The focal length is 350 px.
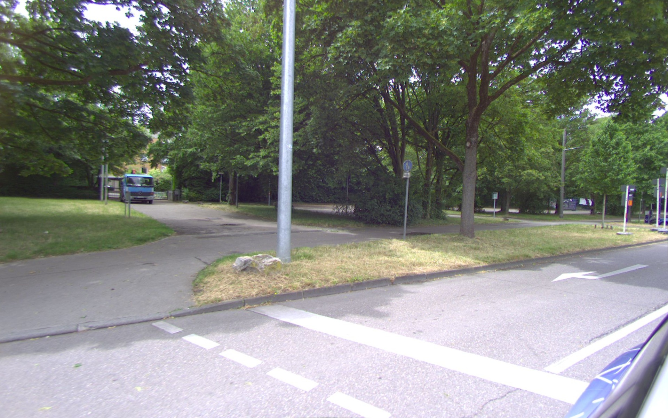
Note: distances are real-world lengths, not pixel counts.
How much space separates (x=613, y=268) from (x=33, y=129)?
785 inches

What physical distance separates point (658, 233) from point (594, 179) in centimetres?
495

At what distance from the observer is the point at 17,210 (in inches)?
661

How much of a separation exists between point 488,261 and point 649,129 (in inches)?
1298

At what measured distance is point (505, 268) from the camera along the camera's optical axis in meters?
8.64

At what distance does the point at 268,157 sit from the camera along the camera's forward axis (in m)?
17.9

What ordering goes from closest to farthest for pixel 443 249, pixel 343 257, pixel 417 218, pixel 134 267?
pixel 134 267 < pixel 343 257 < pixel 443 249 < pixel 417 218

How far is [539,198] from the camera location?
129 ft

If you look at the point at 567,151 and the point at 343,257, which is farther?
the point at 567,151

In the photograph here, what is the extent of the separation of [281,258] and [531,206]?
4047 cm

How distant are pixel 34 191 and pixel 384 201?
32673 millimetres

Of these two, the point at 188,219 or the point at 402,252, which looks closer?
the point at 402,252

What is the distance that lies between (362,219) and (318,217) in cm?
251

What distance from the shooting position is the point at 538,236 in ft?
47.4

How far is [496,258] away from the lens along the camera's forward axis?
29.6 feet

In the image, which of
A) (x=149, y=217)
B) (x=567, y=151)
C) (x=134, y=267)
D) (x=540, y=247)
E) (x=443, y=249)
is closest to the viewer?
(x=134, y=267)

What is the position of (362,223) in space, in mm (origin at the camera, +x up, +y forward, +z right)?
(-935, 18328, 1760)

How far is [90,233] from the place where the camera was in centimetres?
1020

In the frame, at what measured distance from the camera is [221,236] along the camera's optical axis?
1146cm

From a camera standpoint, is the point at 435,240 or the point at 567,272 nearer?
the point at 567,272

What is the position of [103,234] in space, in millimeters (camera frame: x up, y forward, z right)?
(-841, 10382, -6800)

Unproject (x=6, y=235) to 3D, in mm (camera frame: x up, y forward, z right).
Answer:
(-750, 8942, -8366)

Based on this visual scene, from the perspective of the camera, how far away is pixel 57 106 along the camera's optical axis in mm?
13075
